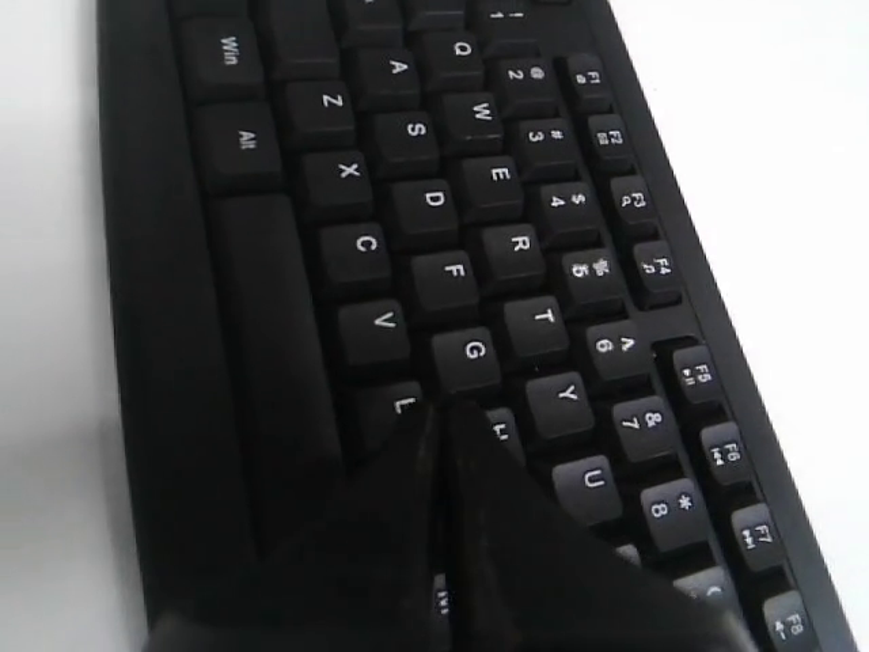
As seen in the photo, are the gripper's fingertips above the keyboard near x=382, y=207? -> no
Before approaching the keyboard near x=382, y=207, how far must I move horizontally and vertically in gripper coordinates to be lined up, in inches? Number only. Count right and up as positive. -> -0.5, 1.5
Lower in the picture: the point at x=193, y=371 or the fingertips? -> the fingertips
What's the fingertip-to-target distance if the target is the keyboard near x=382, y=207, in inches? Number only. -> 2.7
